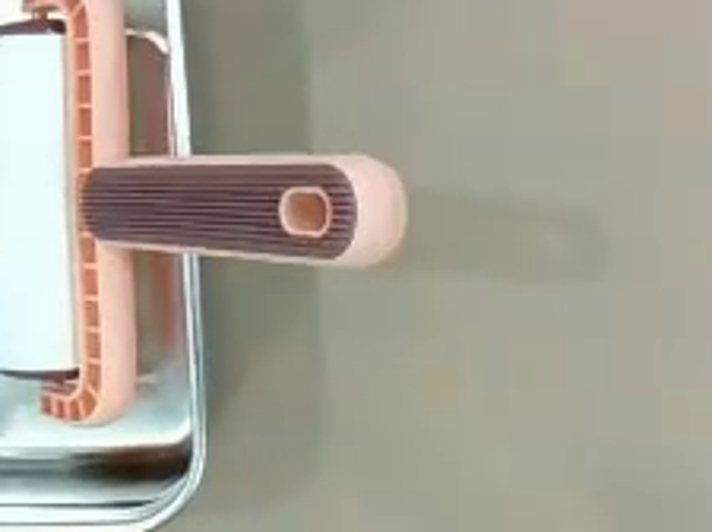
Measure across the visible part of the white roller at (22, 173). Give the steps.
Actual size: about 9.9 cm
Edge pixels: (17, 36), (30, 372)
Size in pixels = sqrt((30 - 17)^2 + (372 - 36)^2) = 336 px
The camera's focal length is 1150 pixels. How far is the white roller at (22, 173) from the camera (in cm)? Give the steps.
Depth = focal length * actual size / size in pixels = 1150 * 9.9 / 336 = 33.9 cm
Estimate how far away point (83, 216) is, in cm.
31.8
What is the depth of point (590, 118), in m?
0.34
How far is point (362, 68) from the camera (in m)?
0.35
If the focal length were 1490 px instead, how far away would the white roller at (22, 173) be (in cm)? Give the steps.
Depth = focal length * actual size / size in pixels = 1490 * 9.9 / 336 = 43.9 cm
